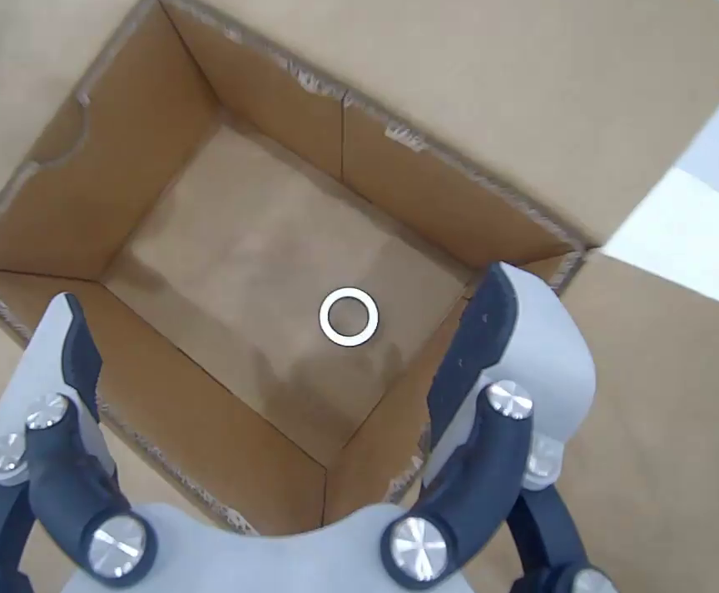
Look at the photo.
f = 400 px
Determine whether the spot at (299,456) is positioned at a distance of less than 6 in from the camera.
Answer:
No
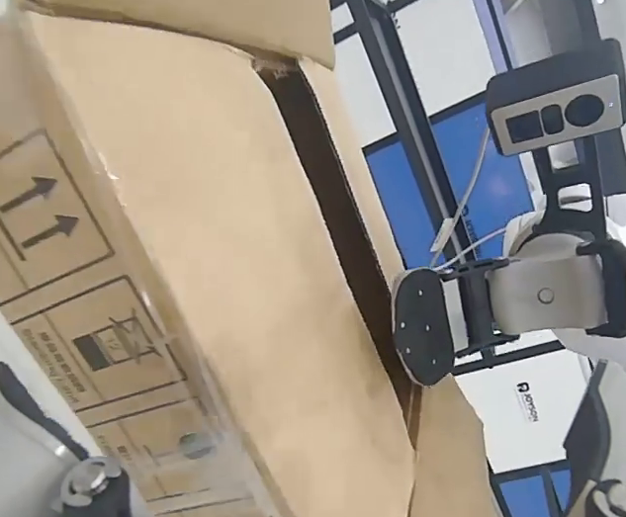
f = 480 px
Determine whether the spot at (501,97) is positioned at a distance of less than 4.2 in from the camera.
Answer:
No
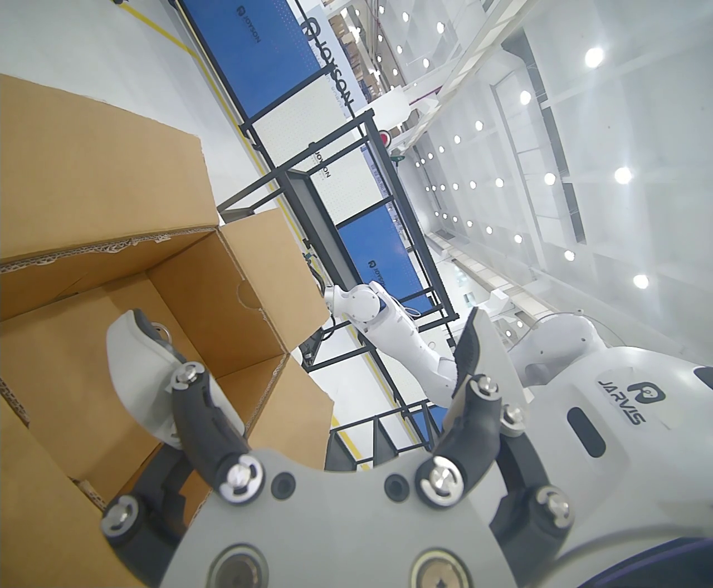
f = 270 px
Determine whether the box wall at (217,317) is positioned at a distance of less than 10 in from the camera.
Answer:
No
